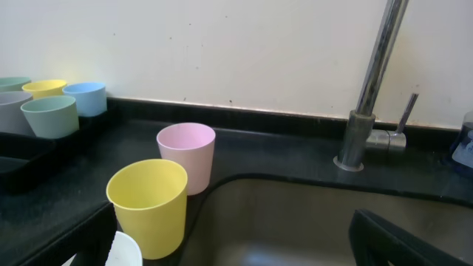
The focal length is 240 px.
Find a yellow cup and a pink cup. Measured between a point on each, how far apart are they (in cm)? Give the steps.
Yellow cup: pixel (146, 194), depth ≈ 27.2 cm
Pink cup: pixel (186, 139), depth ≈ 36.3 cm
Difference in the image plane ≈ 6.7 cm
Depth difference = 36.3 - 27.2 = 9.1 cm
Straight-line distance = √(difference in the image plane² + depth difference²) = √(6.7² + 9.1²) = 11.3 cm
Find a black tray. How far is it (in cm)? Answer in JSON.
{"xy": [22, 148], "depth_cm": 39.0}
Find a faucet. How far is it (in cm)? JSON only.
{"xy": [362, 137], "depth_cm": 37.5}
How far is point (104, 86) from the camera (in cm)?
49.3
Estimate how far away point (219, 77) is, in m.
0.481
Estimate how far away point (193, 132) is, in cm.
35.9
